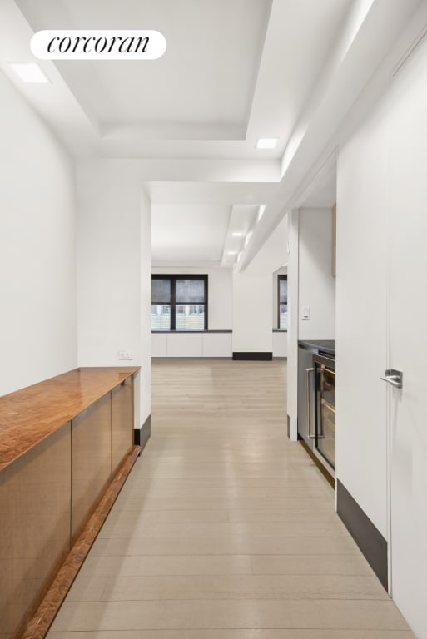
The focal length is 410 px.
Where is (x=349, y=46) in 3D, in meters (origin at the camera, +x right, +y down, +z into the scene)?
(0.59, -1.19, 1.77)

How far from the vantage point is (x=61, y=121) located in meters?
2.81

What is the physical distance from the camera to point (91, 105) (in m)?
2.84

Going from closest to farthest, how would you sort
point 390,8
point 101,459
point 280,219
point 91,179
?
point 390,8, point 101,459, point 91,179, point 280,219

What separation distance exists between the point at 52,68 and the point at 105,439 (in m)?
2.15

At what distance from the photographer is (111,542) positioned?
2189mm

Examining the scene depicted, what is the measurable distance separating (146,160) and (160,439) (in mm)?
2613

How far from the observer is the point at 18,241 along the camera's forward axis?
2.40 metres

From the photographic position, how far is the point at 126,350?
3.56 m

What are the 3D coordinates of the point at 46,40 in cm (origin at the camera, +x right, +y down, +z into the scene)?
(-72, -121, 175)

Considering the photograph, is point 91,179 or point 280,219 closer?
point 91,179

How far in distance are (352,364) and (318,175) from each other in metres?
1.59

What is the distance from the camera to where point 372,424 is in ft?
6.50

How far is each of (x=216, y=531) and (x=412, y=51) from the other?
2498 millimetres

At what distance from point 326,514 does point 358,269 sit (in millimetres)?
1536

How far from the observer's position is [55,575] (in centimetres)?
167

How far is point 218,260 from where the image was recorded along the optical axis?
1084 centimetres

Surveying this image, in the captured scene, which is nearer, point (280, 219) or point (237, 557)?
point (237, 557)

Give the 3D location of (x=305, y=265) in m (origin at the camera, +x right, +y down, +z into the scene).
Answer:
(0.90, -0.52, 3.94)

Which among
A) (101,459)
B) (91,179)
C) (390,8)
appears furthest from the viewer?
(91,179)

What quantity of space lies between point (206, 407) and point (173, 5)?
4.47 meters

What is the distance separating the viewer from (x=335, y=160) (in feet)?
9.07

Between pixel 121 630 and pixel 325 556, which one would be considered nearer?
pixel 121 630
